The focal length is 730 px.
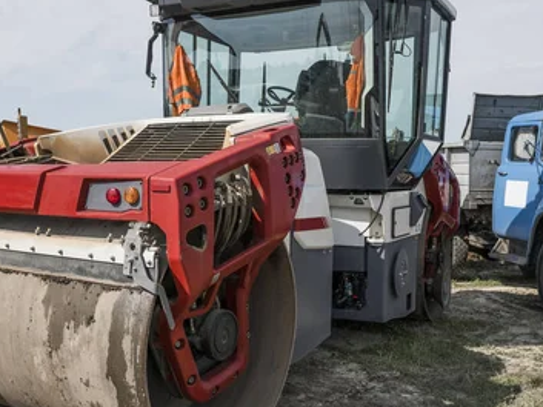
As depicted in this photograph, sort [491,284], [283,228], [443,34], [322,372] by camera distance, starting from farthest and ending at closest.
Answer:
[491,284], [443,34], [322,372], [283,228]

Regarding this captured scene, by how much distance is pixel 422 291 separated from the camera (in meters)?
5.94

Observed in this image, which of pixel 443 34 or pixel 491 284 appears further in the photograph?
pixel 491 284

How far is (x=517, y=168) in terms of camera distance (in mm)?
7483

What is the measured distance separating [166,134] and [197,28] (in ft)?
6.49

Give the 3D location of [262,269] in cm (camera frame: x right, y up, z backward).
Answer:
(-5, -33, -361)

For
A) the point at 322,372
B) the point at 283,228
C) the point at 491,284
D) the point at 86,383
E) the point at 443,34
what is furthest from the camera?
the point at 491,284

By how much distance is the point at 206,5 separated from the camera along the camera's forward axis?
5.18 meters

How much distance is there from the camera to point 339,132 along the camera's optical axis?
4986 mm

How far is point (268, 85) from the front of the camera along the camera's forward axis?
208 inches

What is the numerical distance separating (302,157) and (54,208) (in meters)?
1.23

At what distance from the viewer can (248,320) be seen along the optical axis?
3.50 meters

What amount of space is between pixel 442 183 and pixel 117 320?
4.04m

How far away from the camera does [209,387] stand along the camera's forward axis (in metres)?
3.16

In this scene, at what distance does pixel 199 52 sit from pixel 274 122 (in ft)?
6.56

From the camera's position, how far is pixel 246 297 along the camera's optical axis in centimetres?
341

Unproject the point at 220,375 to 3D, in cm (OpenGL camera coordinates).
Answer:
(-23, -77, -325)

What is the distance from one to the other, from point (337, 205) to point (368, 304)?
70 centimetres

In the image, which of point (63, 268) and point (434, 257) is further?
point (434, 257)

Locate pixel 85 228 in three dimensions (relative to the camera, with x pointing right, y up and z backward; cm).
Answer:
(-79, -10, -304)

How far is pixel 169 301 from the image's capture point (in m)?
2.95

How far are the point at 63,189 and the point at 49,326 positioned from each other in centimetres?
57

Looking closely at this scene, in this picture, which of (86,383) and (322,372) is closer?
(86,383)
